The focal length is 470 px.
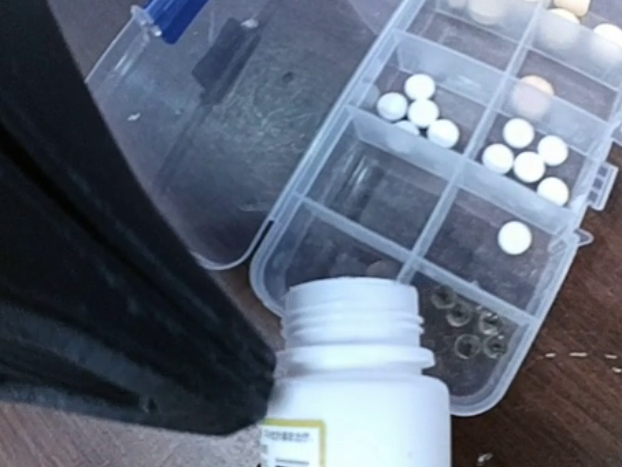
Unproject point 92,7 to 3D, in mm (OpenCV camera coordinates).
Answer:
(-97, -97, 171)

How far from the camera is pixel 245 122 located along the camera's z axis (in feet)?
0.45

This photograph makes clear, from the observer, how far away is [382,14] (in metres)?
0.14

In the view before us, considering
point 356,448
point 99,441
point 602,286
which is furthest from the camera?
point 99,441

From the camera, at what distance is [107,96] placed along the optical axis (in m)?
0.15

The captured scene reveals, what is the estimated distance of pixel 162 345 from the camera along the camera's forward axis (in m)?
0.05

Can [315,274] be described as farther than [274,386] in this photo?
Yes

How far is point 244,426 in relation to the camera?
0.212 ft

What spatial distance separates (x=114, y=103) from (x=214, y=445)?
0.391ft

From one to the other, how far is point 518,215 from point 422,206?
0.99 inches

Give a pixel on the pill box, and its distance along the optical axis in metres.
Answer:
(273, 269), 0.123 metres

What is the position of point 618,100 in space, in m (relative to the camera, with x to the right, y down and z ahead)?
(0.086, -0.038, 0.107)

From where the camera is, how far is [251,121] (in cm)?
13.7

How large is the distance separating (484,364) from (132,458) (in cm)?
10.6

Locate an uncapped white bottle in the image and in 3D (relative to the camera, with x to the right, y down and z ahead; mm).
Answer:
(350, 417), at (5, 26, 62)

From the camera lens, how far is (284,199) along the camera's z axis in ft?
0.38

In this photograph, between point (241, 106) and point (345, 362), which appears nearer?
point (345, 362)

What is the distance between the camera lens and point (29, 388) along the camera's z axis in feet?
0.18

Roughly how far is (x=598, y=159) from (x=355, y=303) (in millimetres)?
83
